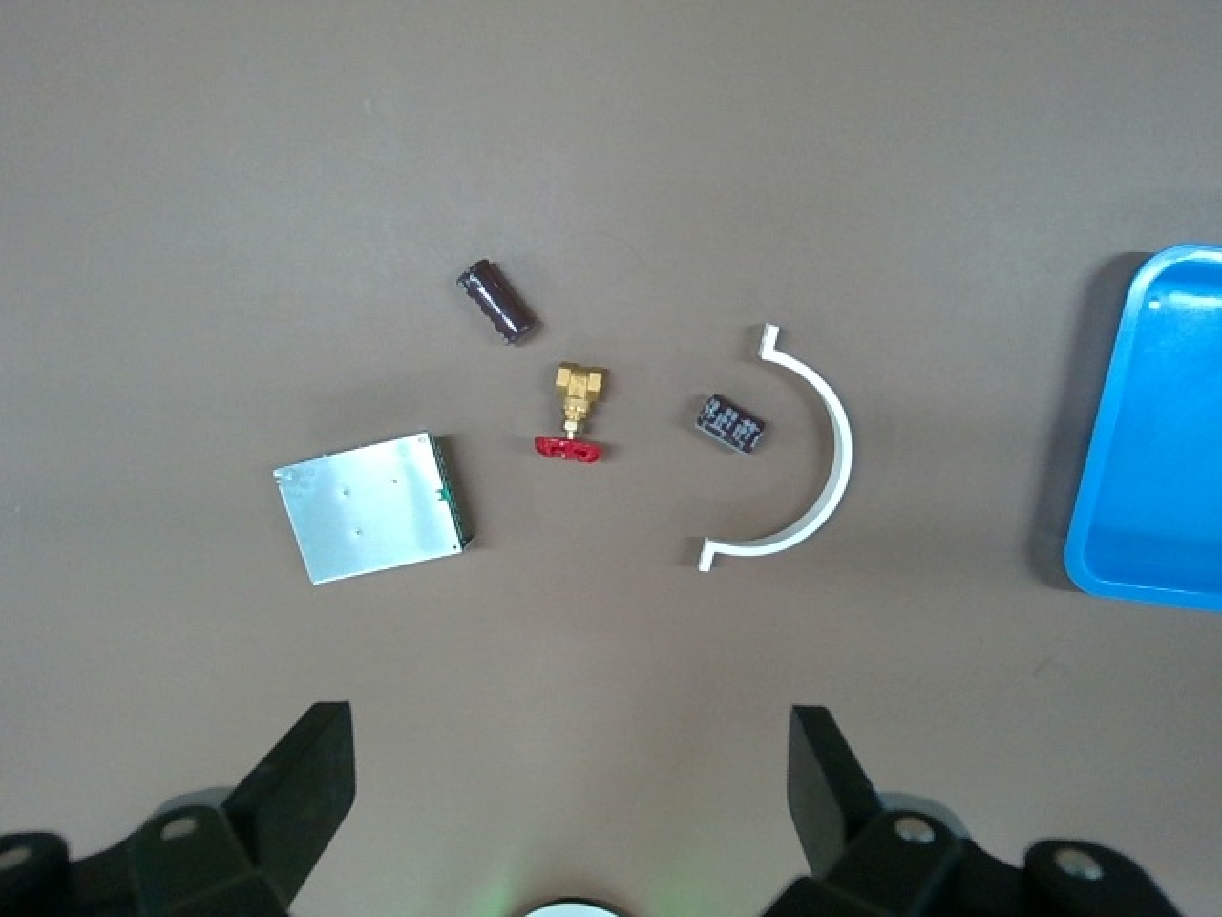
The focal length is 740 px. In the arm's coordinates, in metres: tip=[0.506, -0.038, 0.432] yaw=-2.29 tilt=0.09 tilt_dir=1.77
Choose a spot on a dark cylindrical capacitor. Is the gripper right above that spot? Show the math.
Dark cylindrical capacitor: at (485, 285)
Where the gripper would land: (635, 455)
Error right in the picture: about -0.110 m
Error up in the picture: about 0.133 m
Picture right, in the arm's axes = (cos(yaw), sin(yaw)) = (cos(-2.29), sin(-2.29)) = (-0.659, -0.752)
Picture up, in the arm's axes = (-sin(yaw), cos(yaw)) = (0.752, -0.659)
Move = error right * picture right + error up * picture up = -0.110 * (-0.659, -0.752) + 0.133 * (0.752, -0.659) = (0.173, -0.005) m
Target = tip + move = (0.506, -0.038) + (0.173, -0.005) = (0.679, -0.043) m
Length of the move = sqrt(0.173^2 + (-0.005)^2) = 0.173 m
Lined up (within 0.02 m)? 0.173 >= 0.02, so no
